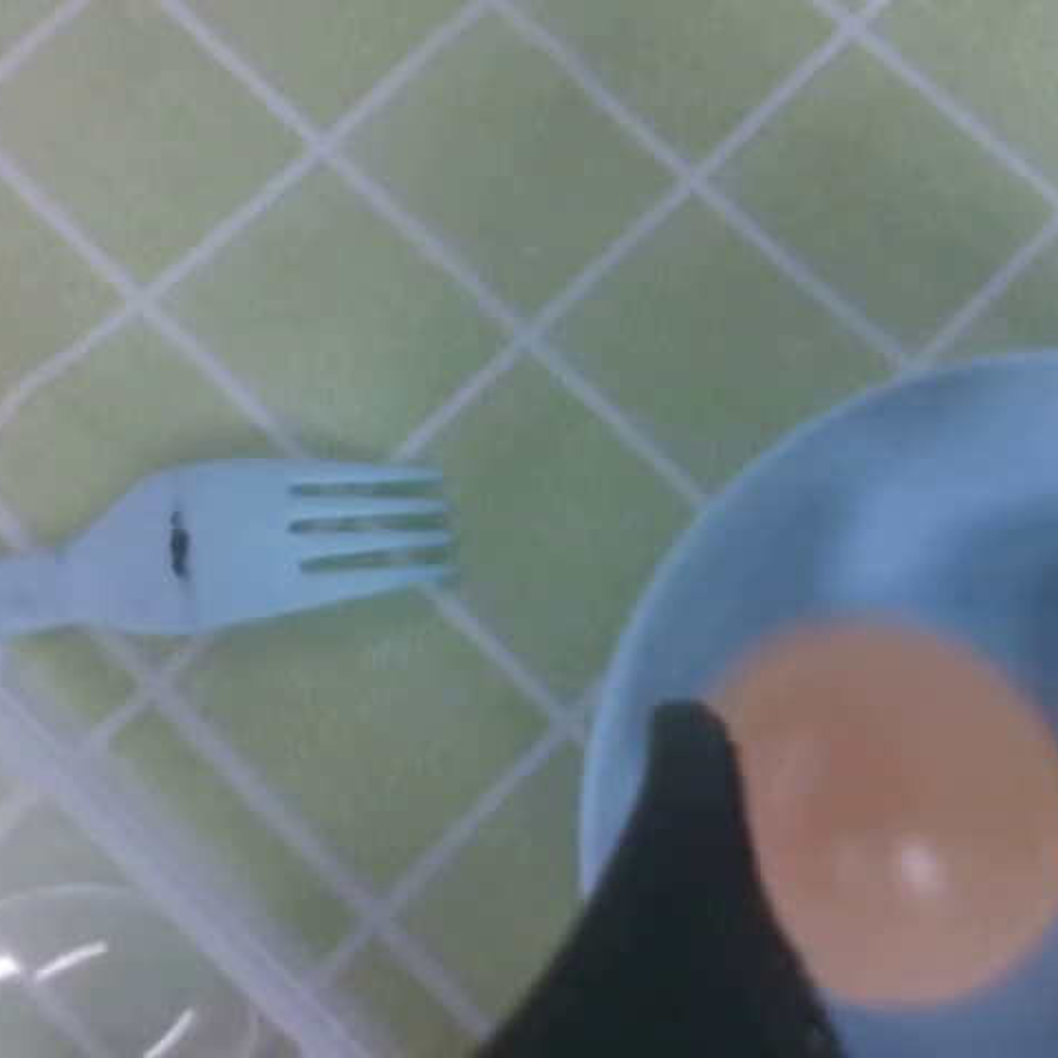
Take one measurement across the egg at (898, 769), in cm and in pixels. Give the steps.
True span ≈ 4.8 cm
Opposite edges: (856, 619), (962, 995)
Span in the image = √((962 - 856)² + (995 - 619)²) = 391 px
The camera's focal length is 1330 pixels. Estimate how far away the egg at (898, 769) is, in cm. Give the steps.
Depth = focal length · true span / span in the image = 1330 · 4.8 / 391 = 16.3 cm
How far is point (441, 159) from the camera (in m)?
0.24
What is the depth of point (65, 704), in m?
0.21
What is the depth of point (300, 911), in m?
0.21
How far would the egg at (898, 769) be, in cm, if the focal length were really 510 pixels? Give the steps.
Depth = focal length · true span / span in the image = 510 · 4.8 / 391 = 6.3 cm
